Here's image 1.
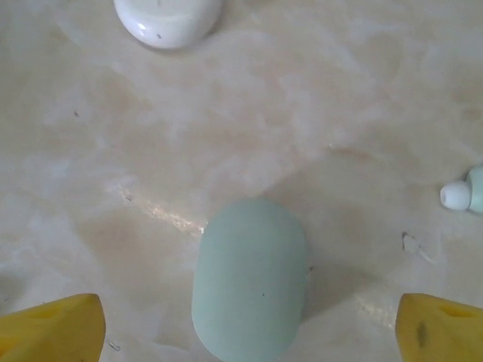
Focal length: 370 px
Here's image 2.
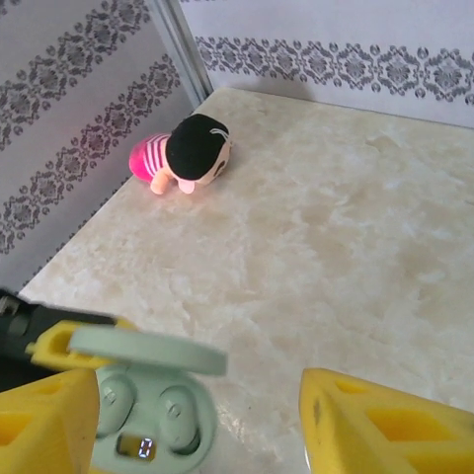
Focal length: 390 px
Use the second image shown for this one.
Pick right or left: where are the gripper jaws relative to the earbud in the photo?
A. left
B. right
B
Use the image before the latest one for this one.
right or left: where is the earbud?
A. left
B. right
B
